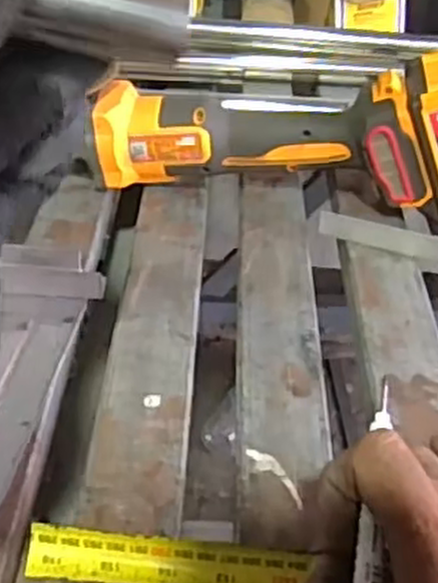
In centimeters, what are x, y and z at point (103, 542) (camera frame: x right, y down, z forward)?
(-5.0, 10.9, 35.8)

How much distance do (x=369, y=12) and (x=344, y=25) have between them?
30mm

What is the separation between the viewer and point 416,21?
87.1 centimetres

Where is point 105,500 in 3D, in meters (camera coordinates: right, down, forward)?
(-0.054, 0.100, 0.391)

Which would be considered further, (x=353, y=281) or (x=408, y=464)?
(x=353, y=281)

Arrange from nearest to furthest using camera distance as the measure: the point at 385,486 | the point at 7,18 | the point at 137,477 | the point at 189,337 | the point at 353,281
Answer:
the point at 7,18, the point at 385,486, the point at 137,477, the point at 189,337, the point at 353,281

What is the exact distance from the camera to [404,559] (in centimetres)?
28.6

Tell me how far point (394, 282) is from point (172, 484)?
0.221m

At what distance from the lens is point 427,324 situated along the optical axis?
50.7 cm

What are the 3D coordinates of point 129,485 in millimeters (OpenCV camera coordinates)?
(-44, 95, 399)

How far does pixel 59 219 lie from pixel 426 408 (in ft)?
0.966

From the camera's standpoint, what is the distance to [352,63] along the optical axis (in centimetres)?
81.0

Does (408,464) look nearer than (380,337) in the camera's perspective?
Yes

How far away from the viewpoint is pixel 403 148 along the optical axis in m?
0.554

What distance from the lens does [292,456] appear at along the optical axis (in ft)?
1.365

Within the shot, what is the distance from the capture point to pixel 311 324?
50.3cm

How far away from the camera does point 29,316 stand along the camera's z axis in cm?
48.8

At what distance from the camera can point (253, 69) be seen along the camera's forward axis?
80.4 cm

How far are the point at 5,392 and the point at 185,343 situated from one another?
10.9 cm

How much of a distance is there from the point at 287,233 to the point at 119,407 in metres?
0.204

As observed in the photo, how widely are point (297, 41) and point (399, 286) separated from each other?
40.0 cm

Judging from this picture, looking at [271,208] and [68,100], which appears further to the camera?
[271,208]

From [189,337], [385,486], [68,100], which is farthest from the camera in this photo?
[189,337]
